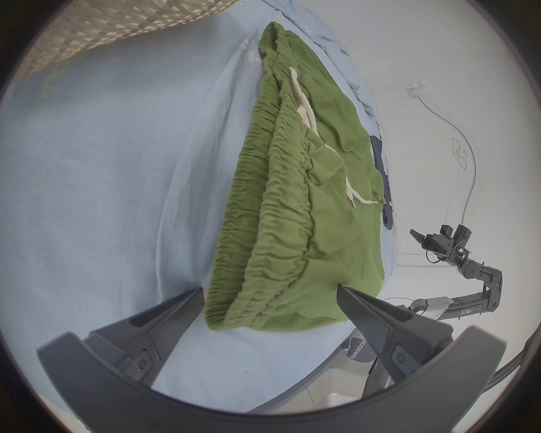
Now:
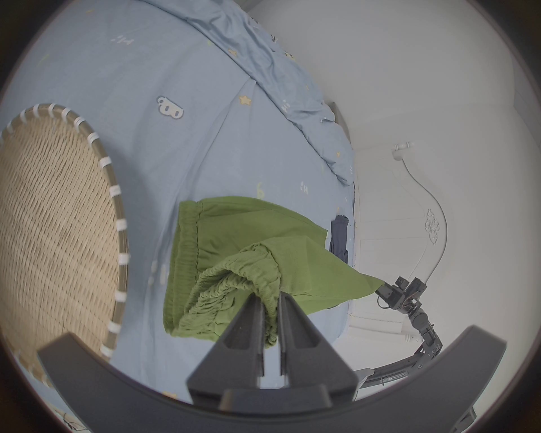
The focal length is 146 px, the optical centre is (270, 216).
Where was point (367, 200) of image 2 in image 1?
[392, 137]
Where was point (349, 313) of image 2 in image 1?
[395, 251]
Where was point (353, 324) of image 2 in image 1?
[400, 263]
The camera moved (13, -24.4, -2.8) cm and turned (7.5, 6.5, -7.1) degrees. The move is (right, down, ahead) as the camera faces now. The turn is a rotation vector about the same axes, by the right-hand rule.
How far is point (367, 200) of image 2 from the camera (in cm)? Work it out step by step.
Match in image 1: (392, 137)
Lens distortion: too large to triangulate
Estimated depth ≈ 99.5 cm
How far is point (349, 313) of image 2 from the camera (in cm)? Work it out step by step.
Match in image 1: (395, 251)
Lens distortion: too large to triangulate
Estimated depth ≈ 79.3 cm
